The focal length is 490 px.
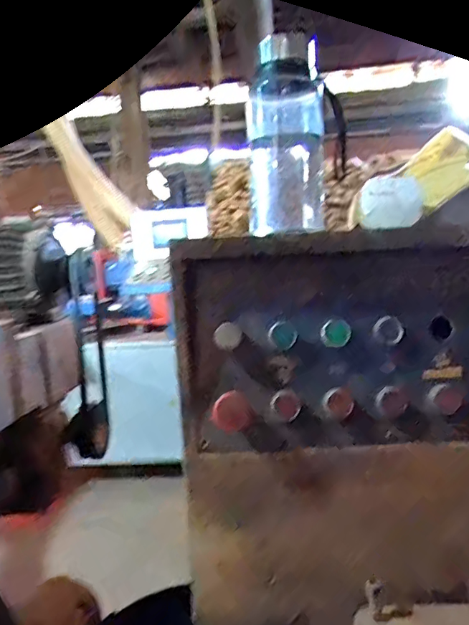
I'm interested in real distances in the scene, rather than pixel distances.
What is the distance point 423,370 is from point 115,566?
2.033 metres

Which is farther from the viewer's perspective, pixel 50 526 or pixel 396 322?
pixel 50 526

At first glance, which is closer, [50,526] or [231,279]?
[231,279]

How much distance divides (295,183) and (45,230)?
0.452 metres

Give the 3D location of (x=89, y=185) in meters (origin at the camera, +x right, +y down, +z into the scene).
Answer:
(-0.816, -0.719, 2.776)

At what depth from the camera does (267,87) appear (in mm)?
546

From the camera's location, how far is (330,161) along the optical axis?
592mm

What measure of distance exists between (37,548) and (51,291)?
1670 mm

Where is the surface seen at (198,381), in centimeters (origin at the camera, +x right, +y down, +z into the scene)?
(-3.7, 7.2, 50.9)

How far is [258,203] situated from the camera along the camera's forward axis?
1.785 ft

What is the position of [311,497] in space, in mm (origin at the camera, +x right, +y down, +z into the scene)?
(82, 198, 525)

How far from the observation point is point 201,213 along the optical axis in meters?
2.318

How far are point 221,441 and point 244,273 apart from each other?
17.7cm

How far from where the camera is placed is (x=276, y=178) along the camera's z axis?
52.1 cm

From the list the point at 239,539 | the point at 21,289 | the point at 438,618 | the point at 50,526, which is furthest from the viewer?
the point at 50,526

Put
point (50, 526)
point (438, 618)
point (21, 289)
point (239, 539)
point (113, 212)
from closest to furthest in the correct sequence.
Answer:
1. point (438, 618)
2. point (239, 539)
3. point (21, 289)
4. point (50, 526)
5. point (113, 212)

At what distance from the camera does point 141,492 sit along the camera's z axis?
220.6cm

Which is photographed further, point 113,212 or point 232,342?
point 113,212

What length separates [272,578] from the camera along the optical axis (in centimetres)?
53.7

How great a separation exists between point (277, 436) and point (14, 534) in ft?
5.866

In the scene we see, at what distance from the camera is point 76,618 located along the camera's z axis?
90.6 centimetres

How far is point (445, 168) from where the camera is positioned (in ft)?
1.796

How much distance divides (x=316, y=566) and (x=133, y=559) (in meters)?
1.833
